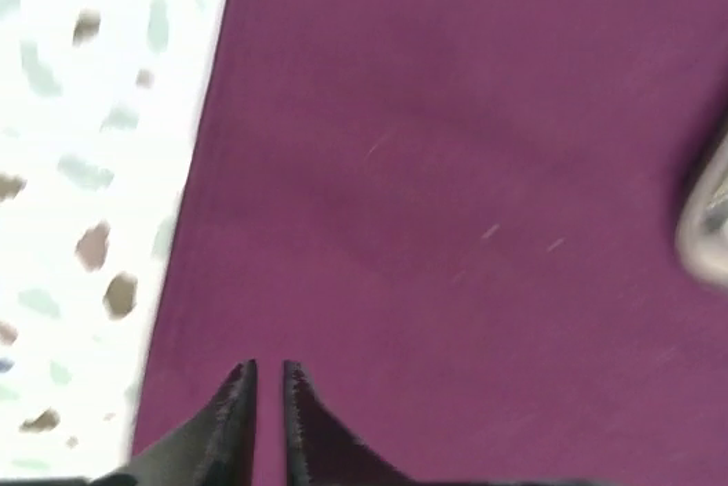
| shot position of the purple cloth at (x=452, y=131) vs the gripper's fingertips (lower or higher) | higher |
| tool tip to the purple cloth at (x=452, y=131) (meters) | 0.10 |
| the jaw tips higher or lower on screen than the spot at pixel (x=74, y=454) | higher |
